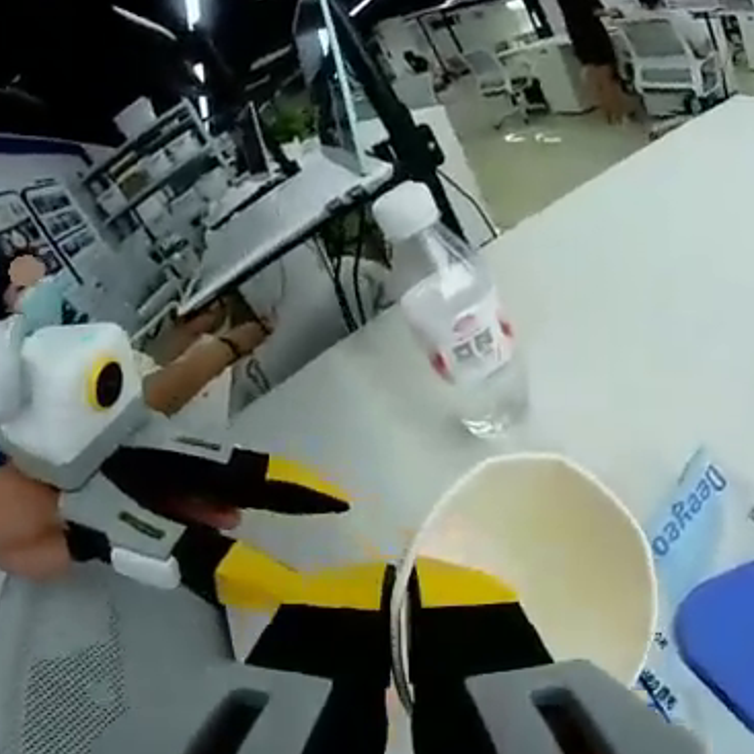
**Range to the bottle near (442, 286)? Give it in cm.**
22.4 cm

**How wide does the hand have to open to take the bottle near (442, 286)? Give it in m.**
0.051 m

